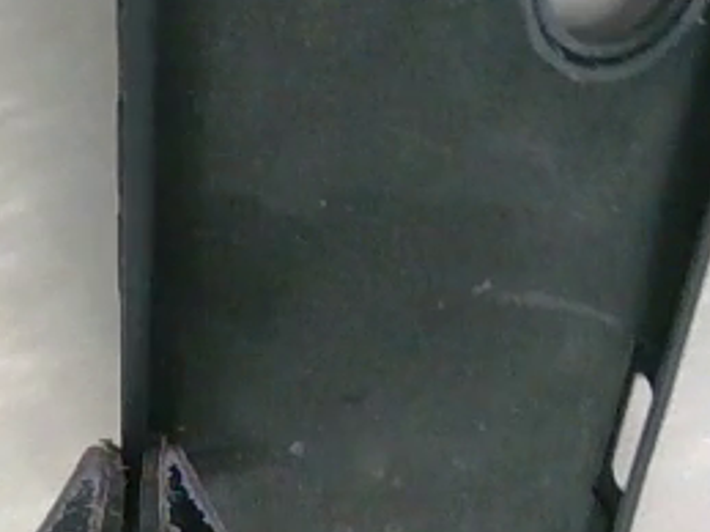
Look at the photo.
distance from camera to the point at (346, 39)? 0.139 meters
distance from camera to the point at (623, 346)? 0.163 meters
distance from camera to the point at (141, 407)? 0.152 meters
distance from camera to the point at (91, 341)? 0.164 meters
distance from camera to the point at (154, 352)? 0.154 meters
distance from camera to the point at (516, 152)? 0.149 meters
